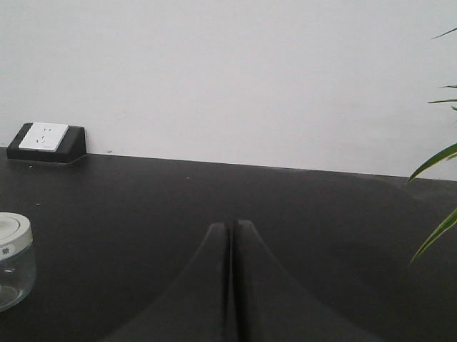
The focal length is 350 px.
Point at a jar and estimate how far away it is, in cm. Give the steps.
Location: (13, 261)
Endpoints: (18, 214), (18, 303)
Size in pixels = 303 - 214 = 89 px
Physical size ≈ 9.3 cm
Distance = focal length × physical size / size in pixels = 350 × 9.3 / 89 = 36.6 cm
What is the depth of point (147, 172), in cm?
78.7
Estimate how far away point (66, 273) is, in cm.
43.4
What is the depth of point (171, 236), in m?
0.532
